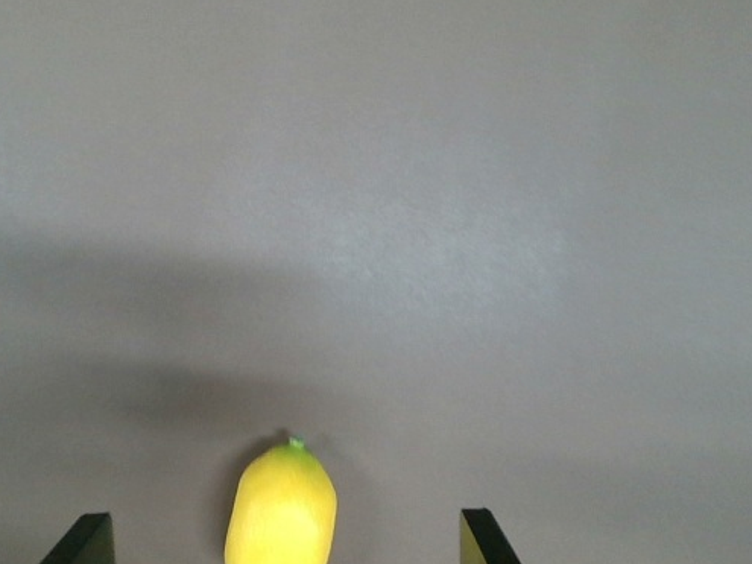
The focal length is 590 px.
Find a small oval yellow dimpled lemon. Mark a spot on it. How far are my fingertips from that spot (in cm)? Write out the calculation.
Where the fingertips would meet: pixel (288, 517), depth ≈ 16.4 cm
Small oval yellow dimpled lemon: pixel (284, 510), depth ≈ 30.1 cm
Ahead = object depth − fingertip depth = 30.1 − 16.4 = 13.7 cm
Right of the fingertips ≈ -1.1 cm
Down from the fingertips ≈ 4.6 cm
Distance = √(ahead² + right² + down²) = √(13.7² + (-1.1)² + 4.6²) = 14.5 cm
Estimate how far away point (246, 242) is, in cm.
35.0
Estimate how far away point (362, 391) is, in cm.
36.0
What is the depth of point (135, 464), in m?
0.359
